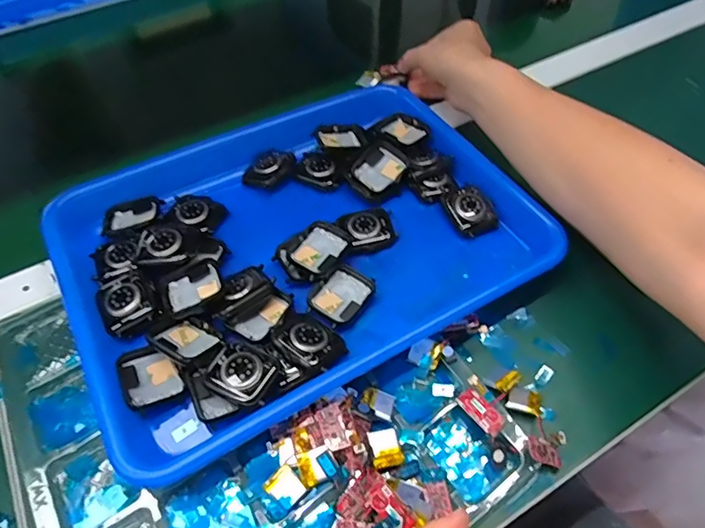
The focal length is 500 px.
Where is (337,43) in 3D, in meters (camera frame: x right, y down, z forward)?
(-0.062, -0.888, 2.025)

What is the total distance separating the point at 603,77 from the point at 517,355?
513 mm

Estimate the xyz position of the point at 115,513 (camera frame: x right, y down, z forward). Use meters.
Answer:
(-0.136, 0.144, 0.291)

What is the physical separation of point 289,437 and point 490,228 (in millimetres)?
213

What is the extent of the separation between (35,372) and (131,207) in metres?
0.14

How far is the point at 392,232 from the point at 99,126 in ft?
3.12

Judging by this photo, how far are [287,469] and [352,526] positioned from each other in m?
0.05

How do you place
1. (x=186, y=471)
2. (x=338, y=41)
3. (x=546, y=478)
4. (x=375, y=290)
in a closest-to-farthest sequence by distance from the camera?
1. (x=186, y=471)
2. (x=546, y=478)
3. (x=375, y=290)
4. (x=338, y=41)

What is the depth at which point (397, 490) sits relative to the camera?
285 mm

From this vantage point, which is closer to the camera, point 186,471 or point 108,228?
point 186,471

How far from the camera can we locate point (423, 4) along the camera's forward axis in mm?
1490

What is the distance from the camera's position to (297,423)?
30.1 cm

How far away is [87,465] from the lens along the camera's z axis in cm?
30.9

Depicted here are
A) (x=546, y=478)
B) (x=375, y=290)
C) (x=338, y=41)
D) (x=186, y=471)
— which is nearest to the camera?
(x=186, y=471)

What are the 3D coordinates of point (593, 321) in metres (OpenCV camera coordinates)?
(0.182, 0.043, 0.380)

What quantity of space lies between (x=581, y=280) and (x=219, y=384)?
0.28 m

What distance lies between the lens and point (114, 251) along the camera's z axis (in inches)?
14.51

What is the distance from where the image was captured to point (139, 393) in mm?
309

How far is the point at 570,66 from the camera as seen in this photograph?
2.154 feet

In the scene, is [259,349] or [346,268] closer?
[259,349]

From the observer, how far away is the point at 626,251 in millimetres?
316

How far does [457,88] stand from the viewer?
1.435ft
